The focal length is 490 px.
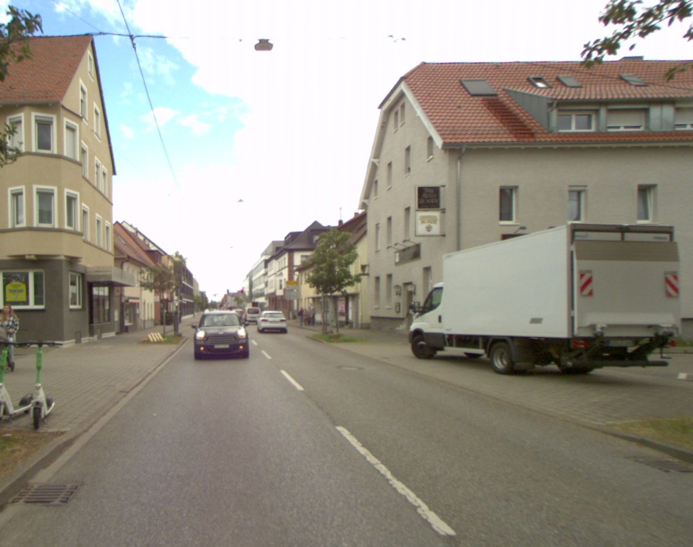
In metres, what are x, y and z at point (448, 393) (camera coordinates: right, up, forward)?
(1.88, -2.45, 10.61)

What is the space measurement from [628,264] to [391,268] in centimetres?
1830

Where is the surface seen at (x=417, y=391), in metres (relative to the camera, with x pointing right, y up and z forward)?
(1.27, -2.43, 10.50)

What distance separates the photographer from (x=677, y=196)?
2434cm

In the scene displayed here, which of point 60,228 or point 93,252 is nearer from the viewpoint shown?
point 60,228

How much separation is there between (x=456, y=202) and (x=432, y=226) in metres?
1.26

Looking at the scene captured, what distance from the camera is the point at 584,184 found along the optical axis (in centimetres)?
2335

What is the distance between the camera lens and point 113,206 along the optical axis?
2724 centimetres

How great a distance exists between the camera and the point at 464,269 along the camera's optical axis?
45.1 ft

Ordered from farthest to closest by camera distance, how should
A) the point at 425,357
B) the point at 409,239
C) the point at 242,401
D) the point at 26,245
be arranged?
the point at 409,239, the point at 26,245, the point at 425,357, the point at 242,401

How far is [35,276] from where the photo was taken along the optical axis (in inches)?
701

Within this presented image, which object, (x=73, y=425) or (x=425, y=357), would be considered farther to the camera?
(x=425, y=357)

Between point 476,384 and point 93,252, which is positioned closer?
point 476,384

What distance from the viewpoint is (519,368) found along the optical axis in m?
11.7

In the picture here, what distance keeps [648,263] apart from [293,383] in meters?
6.99

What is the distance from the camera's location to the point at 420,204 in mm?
21918

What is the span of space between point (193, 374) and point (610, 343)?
8.82 metres

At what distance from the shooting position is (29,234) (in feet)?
56.4

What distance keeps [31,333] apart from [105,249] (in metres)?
8.36

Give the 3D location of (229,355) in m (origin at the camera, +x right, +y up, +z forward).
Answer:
(-3.67, -2.52, 14.66)

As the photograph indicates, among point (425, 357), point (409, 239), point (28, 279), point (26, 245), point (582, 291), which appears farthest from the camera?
point (409, 239)

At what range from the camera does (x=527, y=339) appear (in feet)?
37.8

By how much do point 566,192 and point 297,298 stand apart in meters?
36.9
